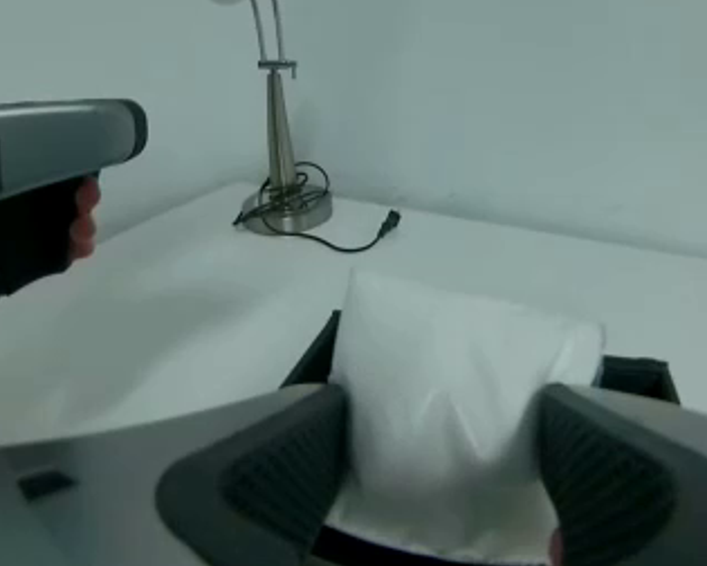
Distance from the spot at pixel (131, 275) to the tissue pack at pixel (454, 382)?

20.0 inches.

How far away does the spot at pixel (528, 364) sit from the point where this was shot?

3.7 inches.

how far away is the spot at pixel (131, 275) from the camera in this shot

18.4 inches.

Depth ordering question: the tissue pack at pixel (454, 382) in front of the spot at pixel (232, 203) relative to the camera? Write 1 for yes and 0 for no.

1

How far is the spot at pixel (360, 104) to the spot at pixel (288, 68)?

6.1 inches.

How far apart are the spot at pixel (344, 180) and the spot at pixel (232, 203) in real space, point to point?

8.8 inches.

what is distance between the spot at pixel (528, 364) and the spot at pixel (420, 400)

1.3 inches.

